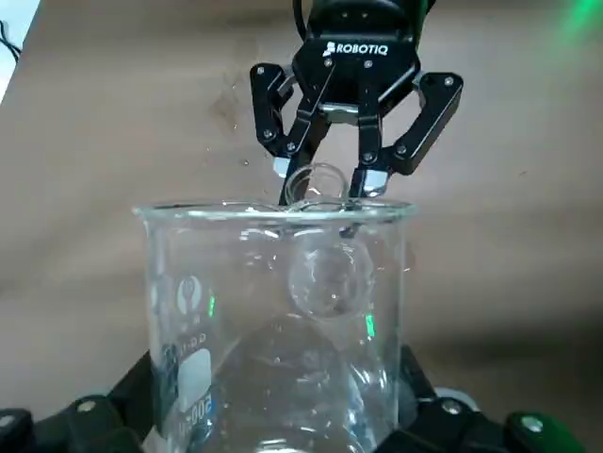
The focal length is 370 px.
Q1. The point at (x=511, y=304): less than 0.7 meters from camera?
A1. Yes.

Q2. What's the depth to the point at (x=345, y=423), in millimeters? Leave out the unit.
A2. 182

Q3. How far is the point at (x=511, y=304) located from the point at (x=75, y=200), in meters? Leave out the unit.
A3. 0.47

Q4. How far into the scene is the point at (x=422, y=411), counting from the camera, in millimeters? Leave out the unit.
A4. 96

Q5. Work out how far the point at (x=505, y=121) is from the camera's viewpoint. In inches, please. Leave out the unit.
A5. 18

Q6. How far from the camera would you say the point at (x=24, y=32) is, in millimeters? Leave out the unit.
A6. 587

